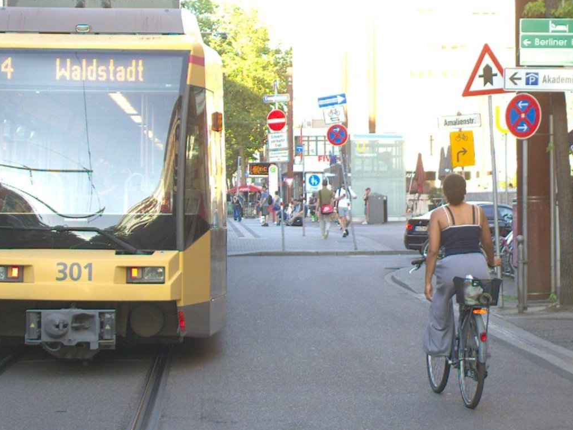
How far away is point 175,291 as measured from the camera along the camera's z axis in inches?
629

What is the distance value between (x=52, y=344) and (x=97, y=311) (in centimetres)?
84

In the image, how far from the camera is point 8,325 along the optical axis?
670 inches

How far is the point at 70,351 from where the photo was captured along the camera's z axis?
16.7 metres

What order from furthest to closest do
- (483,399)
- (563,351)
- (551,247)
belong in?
(551,247) → (563,351) → (483,399)

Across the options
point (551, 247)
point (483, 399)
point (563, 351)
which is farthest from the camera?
point (551, 247)

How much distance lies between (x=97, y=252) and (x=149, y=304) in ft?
2.07

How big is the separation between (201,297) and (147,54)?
214 centimetres

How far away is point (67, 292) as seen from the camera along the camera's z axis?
52.2 feet

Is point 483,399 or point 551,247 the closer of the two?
point 483,399

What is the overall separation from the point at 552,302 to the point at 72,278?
43.3 ft

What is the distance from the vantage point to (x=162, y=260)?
52.9 feet

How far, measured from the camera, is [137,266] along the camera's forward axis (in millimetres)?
15967

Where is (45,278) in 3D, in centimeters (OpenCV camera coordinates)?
(-200, 53, 1594)

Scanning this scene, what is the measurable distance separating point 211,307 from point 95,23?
2.74 metres

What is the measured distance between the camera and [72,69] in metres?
16.7

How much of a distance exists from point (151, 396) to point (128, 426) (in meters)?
2.10

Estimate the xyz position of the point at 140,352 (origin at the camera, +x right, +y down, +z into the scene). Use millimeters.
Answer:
(-1398, 1308, 18444)

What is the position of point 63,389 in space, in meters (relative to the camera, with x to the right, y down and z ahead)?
(-1.81, 1.41, 15.63)

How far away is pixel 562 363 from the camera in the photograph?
1837 cm

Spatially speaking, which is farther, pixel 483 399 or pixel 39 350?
pixel 39 350

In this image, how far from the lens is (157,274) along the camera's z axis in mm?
16034
